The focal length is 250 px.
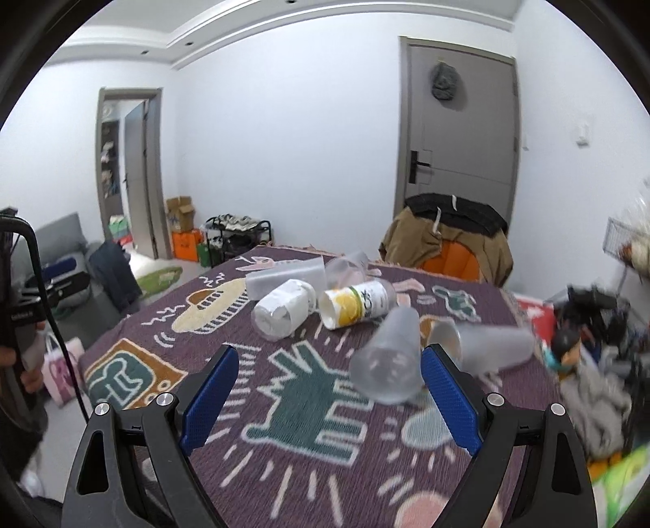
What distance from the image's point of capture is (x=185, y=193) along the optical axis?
232.9cm

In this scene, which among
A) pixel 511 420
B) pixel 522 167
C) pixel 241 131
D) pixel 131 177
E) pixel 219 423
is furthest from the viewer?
pixel 131 177

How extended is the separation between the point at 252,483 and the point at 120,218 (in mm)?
4035

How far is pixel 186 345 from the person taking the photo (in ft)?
1.133

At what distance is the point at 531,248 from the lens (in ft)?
3.554

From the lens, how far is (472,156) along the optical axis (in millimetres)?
1359

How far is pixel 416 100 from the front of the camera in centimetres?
132.3

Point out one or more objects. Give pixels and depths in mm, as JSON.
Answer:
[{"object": "white cup", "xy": [284, 310], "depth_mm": 359}]

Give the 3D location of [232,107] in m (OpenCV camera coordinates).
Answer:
(-0.866, -1.546, 1.745)

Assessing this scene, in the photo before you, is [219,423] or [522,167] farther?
[522,167]

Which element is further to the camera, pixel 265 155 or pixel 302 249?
pixel 265 155

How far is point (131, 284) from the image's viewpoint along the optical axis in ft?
4.079

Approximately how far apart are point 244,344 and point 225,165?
219.5 cm

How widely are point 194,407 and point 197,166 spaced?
272.5 cm

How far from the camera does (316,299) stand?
448mm

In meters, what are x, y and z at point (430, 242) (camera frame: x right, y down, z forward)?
(0.462, -0.166, 1.064)

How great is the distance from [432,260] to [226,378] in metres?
1.137

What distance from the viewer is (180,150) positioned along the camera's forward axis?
2.112m
